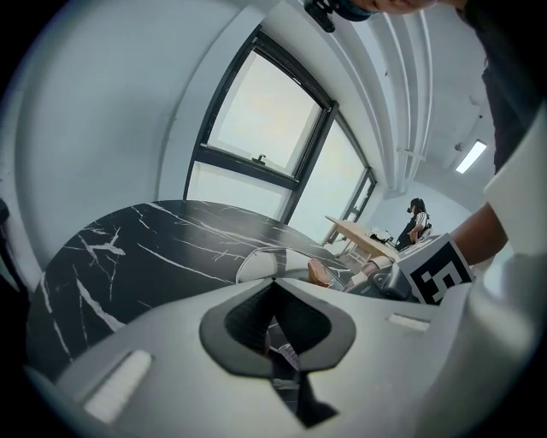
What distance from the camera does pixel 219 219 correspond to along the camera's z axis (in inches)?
16.54

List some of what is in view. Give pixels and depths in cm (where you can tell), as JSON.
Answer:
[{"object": "lid", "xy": [257, 266], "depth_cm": 29.0}, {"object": "person", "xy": [416, 218]}]

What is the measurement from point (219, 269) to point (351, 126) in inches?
71.05

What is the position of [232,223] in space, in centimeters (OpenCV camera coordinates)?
(-13.8, 2.6, 43.1)

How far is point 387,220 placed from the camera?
269.5 centimetres

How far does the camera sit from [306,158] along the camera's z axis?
1084 millimetres

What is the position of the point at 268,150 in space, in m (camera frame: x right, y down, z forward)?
(-0.032, -0.517, 0.941)

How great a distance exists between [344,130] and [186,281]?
1853 millimetres

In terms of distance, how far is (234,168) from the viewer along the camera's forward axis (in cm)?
79.6

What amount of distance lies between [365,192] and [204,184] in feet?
10.758

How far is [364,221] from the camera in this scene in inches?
115.46

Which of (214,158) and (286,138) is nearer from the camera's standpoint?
(214,158)

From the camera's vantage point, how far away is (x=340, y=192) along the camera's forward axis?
188.5 centimetres

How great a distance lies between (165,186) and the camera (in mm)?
378

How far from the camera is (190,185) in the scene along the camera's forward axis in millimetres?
714

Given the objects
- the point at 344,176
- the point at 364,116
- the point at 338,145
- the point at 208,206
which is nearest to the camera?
the point at 208,206

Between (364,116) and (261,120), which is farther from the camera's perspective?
(364,116)

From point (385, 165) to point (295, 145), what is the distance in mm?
1965
